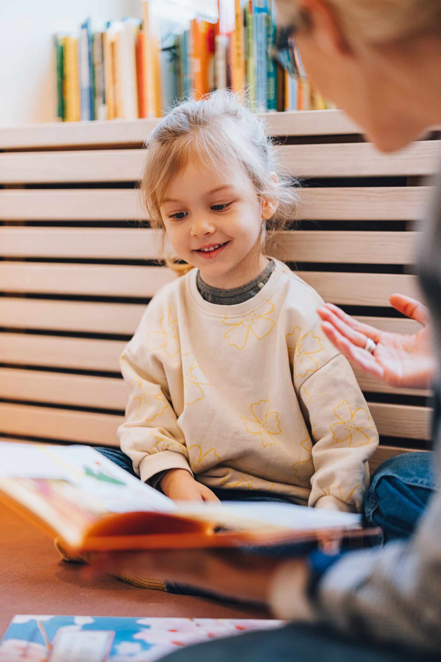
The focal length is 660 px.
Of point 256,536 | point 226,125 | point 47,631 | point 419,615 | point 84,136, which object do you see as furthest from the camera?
point 84,136

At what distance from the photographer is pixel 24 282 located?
60.8 inches

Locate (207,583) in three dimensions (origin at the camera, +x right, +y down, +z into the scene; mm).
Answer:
(-11, 214, 555)

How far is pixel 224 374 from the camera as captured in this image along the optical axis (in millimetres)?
1165

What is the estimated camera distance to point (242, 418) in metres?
1.14

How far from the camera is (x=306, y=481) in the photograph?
1.13m

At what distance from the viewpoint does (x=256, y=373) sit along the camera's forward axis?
115 cm

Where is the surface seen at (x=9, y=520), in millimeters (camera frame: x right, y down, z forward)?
(-437, 392, 1358)

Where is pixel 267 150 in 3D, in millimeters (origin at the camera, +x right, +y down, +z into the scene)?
(84, -326, 1184)

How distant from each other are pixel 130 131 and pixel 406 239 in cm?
62

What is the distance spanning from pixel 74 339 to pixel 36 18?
2.95ft

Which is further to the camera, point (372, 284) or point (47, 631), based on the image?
point (372, 284)

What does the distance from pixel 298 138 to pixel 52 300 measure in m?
0.67

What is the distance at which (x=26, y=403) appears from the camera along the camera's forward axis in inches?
63.2

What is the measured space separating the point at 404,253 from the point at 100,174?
668 mm

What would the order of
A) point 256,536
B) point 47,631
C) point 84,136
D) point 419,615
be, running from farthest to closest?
point 84,136
point 47,631
point 256,536
point 419,615

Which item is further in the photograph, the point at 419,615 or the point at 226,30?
the point at 226,30

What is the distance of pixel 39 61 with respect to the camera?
5.77 feet

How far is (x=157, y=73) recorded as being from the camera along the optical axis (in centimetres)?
161

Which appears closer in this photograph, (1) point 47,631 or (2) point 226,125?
(1) point 47,631

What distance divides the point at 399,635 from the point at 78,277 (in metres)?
1.15

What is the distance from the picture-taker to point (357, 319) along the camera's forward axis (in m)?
1.25

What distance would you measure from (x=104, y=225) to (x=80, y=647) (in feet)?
3.05
